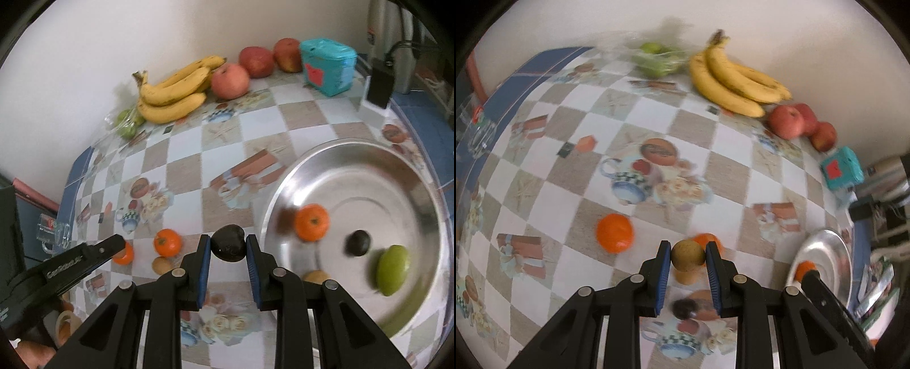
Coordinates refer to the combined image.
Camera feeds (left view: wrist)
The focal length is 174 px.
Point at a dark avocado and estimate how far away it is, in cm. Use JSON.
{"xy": [228, 247], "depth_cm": 11.3}
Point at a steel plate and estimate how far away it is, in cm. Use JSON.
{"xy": [369, 170], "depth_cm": 15.5}
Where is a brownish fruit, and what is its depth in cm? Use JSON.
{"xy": [316, 277], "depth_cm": 13.3}
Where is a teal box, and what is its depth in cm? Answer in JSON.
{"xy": [328, 66], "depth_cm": 17.0}
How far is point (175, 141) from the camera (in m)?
0.292
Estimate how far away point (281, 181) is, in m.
0.166
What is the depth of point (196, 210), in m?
0.227
